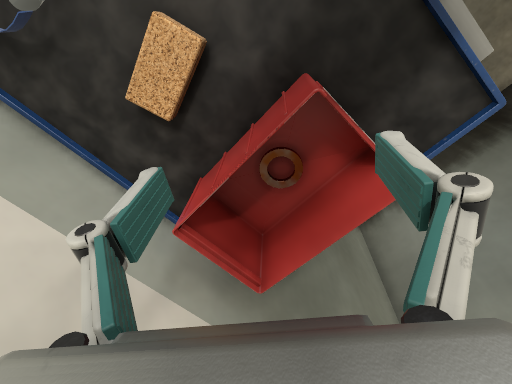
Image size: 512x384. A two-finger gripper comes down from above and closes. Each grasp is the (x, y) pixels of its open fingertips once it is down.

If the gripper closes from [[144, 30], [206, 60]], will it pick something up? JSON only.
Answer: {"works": true}

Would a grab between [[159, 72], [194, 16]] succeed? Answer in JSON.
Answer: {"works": false, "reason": "finger_hits_object"}

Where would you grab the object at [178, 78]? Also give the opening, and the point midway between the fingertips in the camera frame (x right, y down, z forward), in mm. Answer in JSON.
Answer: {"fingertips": [[136, 50], [198, 85]], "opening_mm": 85, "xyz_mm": [-112, -157, 378]}

